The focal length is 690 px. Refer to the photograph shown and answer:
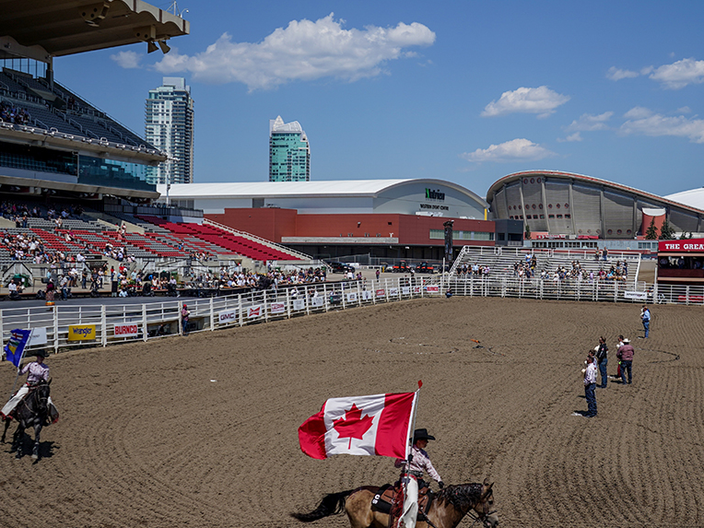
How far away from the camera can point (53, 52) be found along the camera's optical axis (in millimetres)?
50906

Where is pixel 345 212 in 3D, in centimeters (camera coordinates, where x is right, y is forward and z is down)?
(-65, 6950, -524)

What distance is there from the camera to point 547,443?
1133 centimetres

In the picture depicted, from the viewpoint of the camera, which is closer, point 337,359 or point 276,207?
point 337,359

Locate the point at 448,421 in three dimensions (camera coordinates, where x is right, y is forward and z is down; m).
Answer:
(1.77, 12.55, 2.87)

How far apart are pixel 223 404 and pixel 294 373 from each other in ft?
11.4

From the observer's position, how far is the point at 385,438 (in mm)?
6815

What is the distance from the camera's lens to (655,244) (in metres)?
68.6

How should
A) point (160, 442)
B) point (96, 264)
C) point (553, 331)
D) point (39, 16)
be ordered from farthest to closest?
point (39, 16) > point (96, 264) > point (553, 331) > point (160, 442)

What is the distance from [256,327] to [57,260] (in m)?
11.6

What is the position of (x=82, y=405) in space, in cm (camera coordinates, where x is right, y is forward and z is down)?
(-520, 1366, 274)

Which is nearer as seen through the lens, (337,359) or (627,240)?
(337,359)

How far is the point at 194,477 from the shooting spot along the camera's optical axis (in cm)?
966

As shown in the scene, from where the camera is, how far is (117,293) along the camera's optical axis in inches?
1194

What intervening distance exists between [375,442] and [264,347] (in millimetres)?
14859

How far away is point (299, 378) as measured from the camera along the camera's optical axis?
54.6 feet

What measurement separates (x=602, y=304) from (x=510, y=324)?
496 inches

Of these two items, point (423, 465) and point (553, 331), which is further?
point (553, 331)

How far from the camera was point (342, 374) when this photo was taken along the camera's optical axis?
17035 mm

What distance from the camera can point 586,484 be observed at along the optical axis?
9432mm

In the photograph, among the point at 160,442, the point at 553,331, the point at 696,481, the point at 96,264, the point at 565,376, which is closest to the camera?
the point at 696,481

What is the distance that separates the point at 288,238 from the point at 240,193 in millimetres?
11744

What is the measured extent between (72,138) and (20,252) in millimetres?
12748
